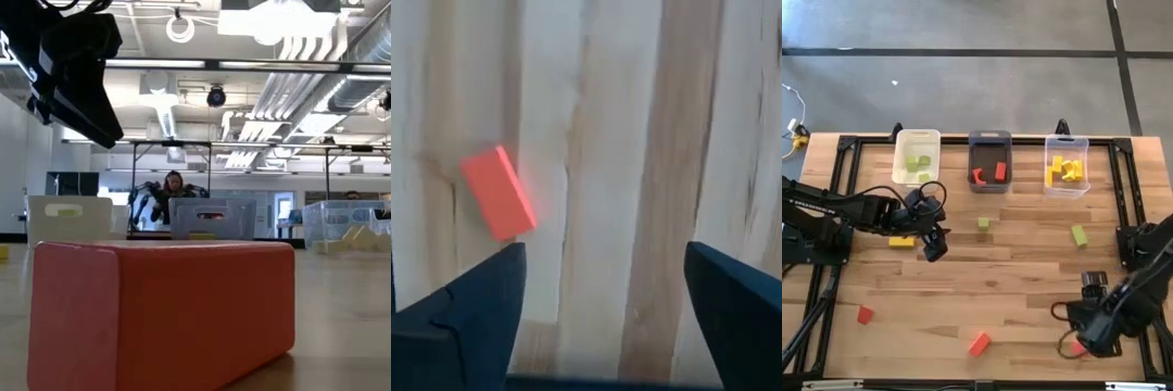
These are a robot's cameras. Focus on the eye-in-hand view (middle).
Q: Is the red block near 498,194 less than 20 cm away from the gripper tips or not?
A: yes
